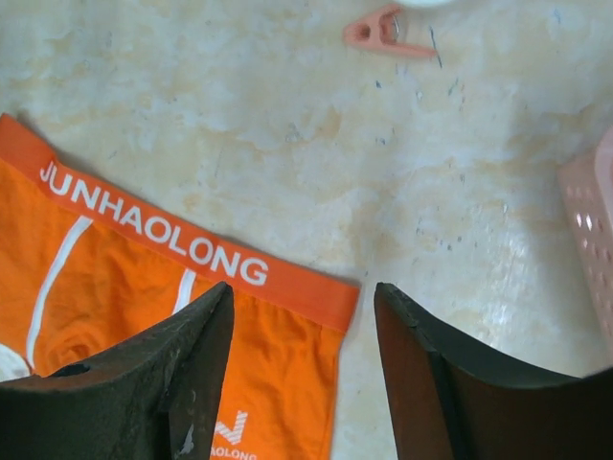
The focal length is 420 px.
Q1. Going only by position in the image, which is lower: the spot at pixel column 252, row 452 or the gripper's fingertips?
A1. the spot at pixel column 252, row 452

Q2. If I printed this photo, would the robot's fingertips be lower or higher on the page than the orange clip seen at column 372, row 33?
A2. lower

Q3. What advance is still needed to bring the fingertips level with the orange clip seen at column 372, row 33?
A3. approx. 6.2in

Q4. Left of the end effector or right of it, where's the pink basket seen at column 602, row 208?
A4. right

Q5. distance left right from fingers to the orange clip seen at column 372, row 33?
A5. 1.4in to the right

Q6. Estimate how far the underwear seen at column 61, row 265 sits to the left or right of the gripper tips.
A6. 7.4in to the left

